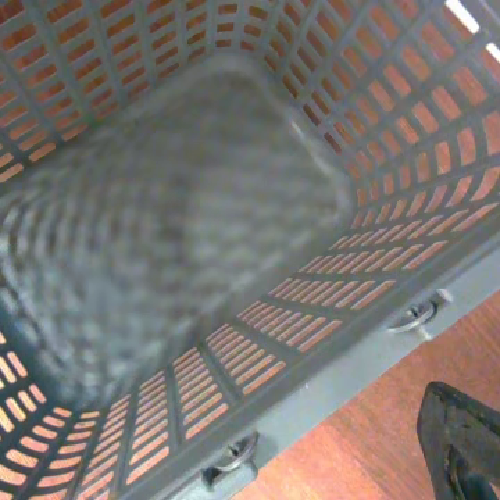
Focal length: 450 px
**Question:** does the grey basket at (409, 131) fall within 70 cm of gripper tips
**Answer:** yes

